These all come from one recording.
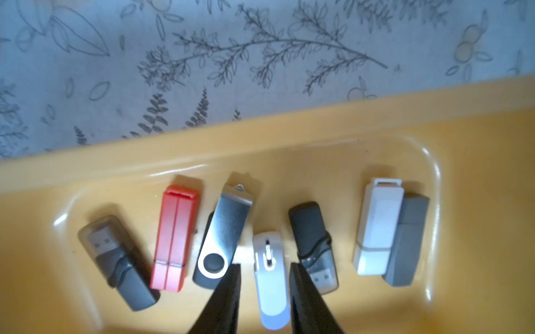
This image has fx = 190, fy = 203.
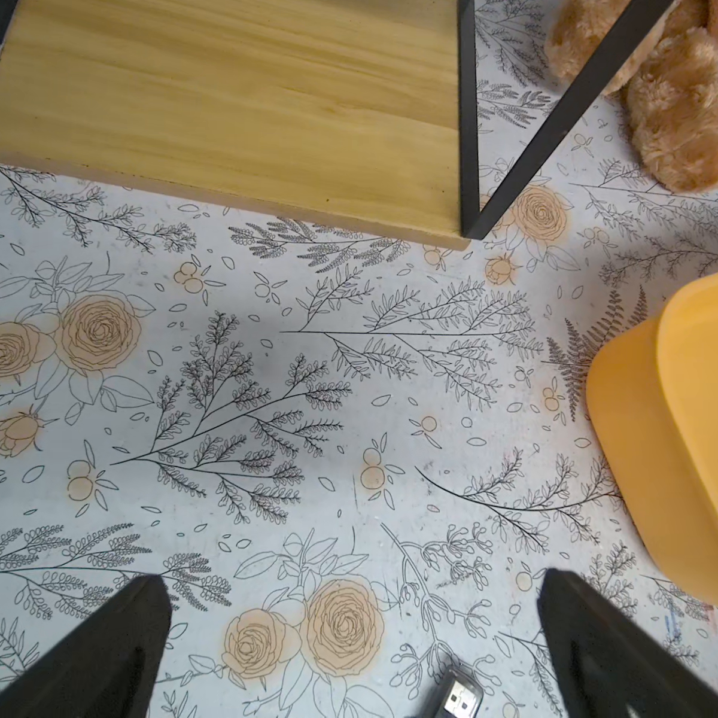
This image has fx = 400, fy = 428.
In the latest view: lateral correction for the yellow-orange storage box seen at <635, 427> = right
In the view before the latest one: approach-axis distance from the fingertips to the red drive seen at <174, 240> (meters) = 0.010
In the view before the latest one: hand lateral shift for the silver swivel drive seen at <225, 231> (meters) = left 0.021
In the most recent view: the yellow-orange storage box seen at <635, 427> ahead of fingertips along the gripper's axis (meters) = 0.103
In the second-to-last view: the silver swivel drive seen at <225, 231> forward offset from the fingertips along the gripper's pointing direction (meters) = 0.010
